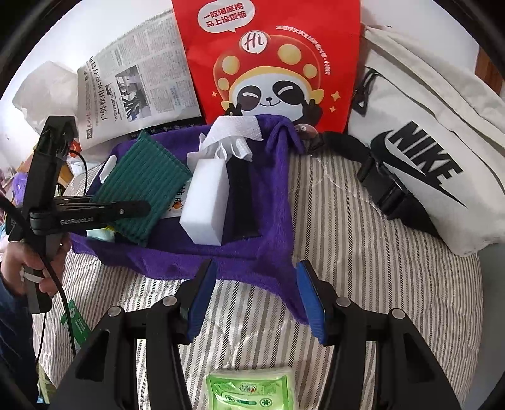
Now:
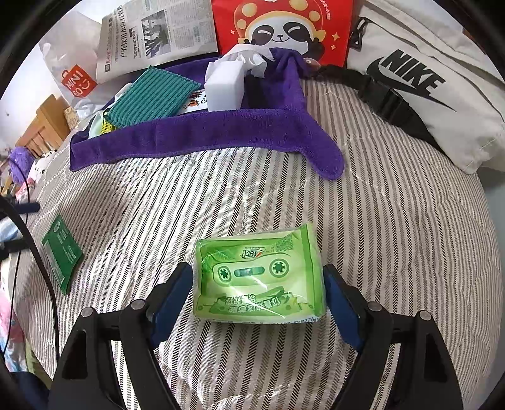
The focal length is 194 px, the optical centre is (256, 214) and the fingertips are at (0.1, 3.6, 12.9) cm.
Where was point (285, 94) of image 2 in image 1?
[273, 196]
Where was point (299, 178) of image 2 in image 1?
[277, 320]
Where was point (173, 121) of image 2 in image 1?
[158, 257]
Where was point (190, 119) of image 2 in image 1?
[173, 259]
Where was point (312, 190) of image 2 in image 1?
[288, 334]
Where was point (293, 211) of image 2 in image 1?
[269, 354]
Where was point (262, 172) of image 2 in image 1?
[245, 313]
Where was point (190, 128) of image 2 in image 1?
[175, 266]
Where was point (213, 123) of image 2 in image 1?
[195, 267]
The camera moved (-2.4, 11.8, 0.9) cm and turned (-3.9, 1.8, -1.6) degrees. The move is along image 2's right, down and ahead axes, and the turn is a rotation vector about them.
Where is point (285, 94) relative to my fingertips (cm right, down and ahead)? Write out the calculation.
Same point in image 1: (273, 196)
Lens distortion: too large to triangulate
Depth by eye: about 19.9 cm
Right of the camera: about 3.5 cm
Down from the camera: about -14.5 cm
Offset = (right, down, depth) - fingertips = (3.5, -14.5, 19.9) - (0.1, 3.6, 12.9) = (3.4, -18.1, 7.0) cm
Would closing now pinch that exact spot? no
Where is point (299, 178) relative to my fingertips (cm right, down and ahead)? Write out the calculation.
Same point in image 1: (277, 320)
Lens distortion: too large to triangulate
Depth by eye: about 15.6 cm
Right of the camera = (x - centre x) * depth / focal length = (299 - 256) * 15.6 / 194 = 3.5 cm
Down from the camera = (y - centre y) * depth / focal length = (178 - 214) * 15.6 / 194 = -2.9 cm
Offset = (right, down, depth) - fingertips = (3.5, -2.9, 15.6) - (0.1, 3.6, 12.9) = (3.4, -6.5, 2.7) cm
Would closing now pinch that exact spot? no
